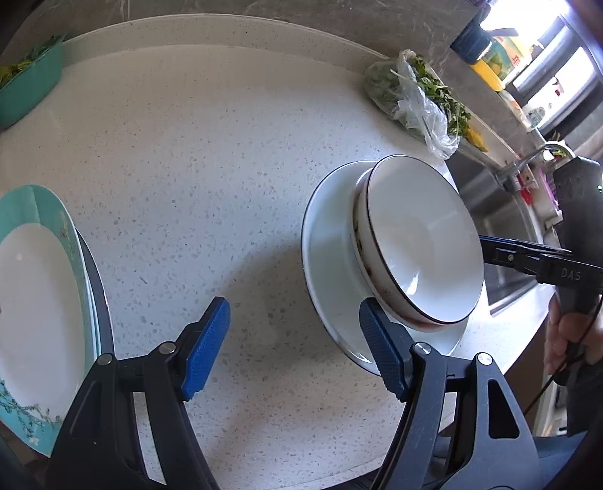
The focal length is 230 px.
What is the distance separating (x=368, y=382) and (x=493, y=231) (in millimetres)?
1178

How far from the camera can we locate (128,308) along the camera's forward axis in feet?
0.448

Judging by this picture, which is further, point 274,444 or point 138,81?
point 138,81

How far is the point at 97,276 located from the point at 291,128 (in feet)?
0.823

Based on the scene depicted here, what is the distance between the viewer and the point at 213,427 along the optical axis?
12.9 cm

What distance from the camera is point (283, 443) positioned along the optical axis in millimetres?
138

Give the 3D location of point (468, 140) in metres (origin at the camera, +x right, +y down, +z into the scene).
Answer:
(0.532, -0.335, 0.516)

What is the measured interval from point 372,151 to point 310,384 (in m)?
0.277

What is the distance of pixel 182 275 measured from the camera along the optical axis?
0.157 m

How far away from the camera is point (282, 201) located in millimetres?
208

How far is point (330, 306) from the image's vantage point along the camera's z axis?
11.7cm

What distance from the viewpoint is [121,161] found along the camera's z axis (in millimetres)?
169

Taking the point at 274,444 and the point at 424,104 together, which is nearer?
the point at 274,444

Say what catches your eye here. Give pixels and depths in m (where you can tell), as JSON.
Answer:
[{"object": "teal tub", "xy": [30, 91]}, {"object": "white dark-rimmed plate", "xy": [328, 249], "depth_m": 0.126}]

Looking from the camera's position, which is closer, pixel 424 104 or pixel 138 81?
pixel 138 81

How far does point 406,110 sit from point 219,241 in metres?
0.348

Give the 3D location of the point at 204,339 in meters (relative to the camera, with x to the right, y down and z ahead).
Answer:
(-0.036, 0.035, 0.081)

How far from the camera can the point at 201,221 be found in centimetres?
17.5
